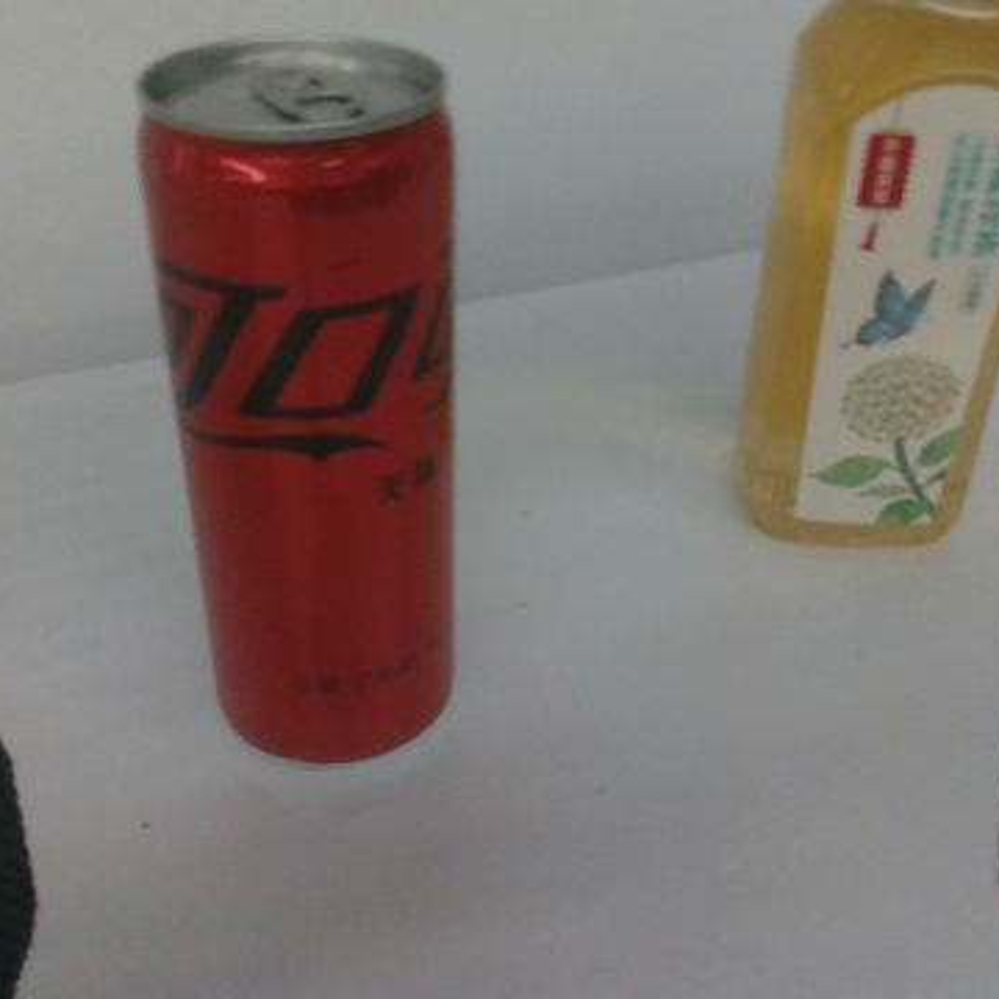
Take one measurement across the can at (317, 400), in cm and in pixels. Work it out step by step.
Physical span: about 5.3 cm
Edges: (175, 404), (450, 398)
Span in the image = sqrt((450 - 175)^2 + (404 - 398)^2) = 275 px
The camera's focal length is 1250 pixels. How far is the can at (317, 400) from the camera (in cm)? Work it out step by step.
Depth = focal length * physical span / span in the image = 1250 * 5.3 / 275 = 24.1 cm
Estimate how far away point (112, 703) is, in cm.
31.0
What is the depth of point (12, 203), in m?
0.461
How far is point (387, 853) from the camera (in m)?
0.274
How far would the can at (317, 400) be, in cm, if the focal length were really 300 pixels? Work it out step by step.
Depth = focal length * physical span / span in the image = 300 * 5.3 / 275 = 5.8 cm
